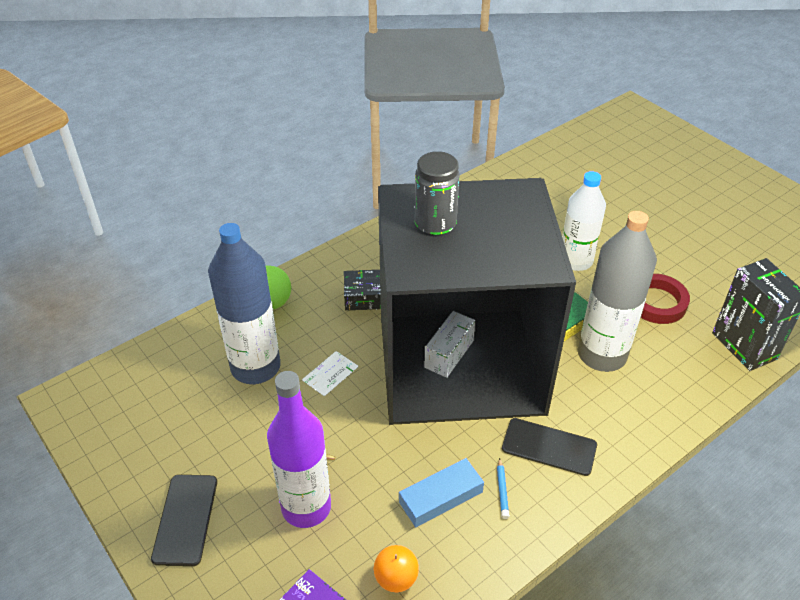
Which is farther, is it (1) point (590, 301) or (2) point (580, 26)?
(2) point (580, 26)

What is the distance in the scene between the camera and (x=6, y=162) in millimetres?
3110

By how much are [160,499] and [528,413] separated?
59.7 cm

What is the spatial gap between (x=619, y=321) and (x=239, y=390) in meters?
0.643

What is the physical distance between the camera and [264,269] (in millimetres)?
1292

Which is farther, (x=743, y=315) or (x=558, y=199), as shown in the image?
(x=558, y=199)

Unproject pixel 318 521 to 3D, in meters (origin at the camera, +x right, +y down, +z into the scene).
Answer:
(-0.121, 0.328, 1.241)

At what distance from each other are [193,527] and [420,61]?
189.8 cm

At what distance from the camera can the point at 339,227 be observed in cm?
285.2

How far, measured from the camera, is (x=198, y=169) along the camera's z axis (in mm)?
3080

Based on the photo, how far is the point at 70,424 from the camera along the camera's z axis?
1373 millimetres

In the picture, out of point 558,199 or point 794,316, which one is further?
point 558,199

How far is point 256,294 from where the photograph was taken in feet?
4.242

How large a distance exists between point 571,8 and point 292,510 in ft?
10.877

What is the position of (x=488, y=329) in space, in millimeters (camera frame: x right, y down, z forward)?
(160, 53, 1510)

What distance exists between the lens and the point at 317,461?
3.745ft

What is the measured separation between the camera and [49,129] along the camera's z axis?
8.132ft
